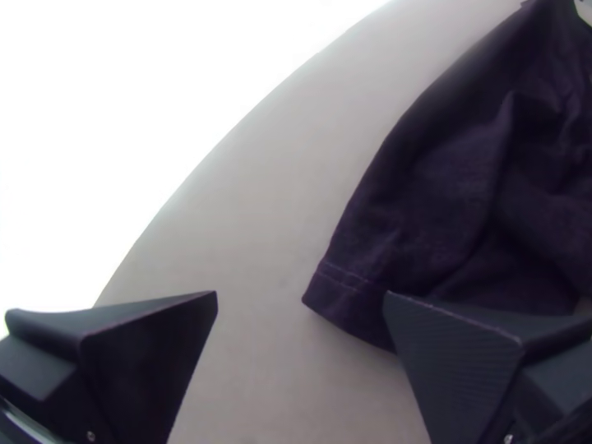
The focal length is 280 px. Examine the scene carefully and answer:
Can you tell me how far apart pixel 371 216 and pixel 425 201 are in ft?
0.10

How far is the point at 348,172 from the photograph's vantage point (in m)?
0.20

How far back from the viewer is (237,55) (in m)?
0.32

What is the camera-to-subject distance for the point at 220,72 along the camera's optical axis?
32.1 cm

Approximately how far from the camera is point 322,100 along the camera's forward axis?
0.24 m

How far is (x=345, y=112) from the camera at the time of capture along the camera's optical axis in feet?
0.74

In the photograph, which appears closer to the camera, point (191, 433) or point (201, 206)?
point (191, 433)

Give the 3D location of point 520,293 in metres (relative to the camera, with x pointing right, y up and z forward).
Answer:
(0.127, -0.040, 0.119)

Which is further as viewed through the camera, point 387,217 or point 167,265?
point 167,265

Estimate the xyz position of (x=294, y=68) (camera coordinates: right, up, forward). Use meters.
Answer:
(-0.002, 0.167, 0.277)

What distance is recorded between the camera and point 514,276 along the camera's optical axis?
12.2 cm

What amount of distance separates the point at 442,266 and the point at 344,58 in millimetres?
236

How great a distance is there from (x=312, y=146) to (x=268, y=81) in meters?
0.12

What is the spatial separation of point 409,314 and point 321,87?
226 mm

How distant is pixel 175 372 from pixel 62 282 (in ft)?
1.12

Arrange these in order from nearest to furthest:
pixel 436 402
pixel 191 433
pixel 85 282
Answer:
pixel 436 402, pixel 191 433, pixel 85 282

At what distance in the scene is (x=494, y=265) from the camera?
0.12m

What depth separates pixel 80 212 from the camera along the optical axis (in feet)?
0.89

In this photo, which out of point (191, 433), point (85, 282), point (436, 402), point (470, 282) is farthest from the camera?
point (85, 282)

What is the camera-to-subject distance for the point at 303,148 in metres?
0.22

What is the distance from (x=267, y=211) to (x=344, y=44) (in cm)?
21.5

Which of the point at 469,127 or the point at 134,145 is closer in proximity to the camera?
the point at 469,127

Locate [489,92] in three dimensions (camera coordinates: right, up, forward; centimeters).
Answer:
(13.3, 9.1, 14.8)
